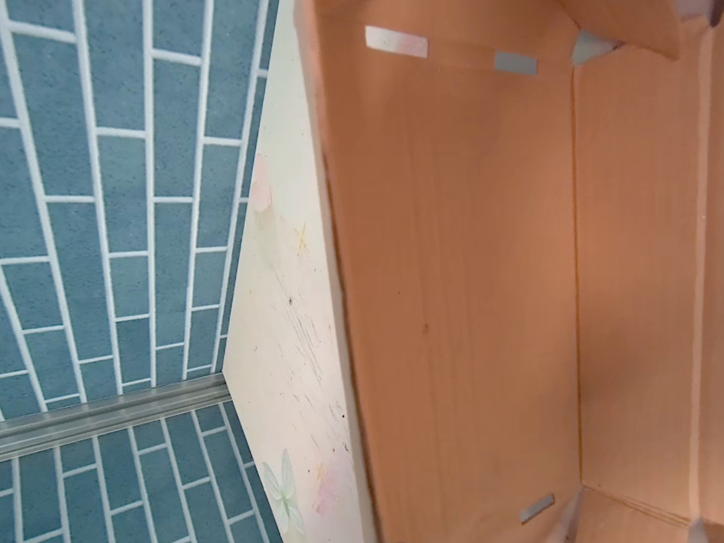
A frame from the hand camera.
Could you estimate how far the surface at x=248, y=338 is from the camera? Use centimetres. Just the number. 51.4
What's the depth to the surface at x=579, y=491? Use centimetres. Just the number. 16.0
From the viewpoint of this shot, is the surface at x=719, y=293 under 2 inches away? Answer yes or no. no
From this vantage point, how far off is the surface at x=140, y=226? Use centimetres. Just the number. 43.8
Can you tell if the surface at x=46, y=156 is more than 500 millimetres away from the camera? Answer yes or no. no
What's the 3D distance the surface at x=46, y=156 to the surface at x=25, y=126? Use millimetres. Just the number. 25
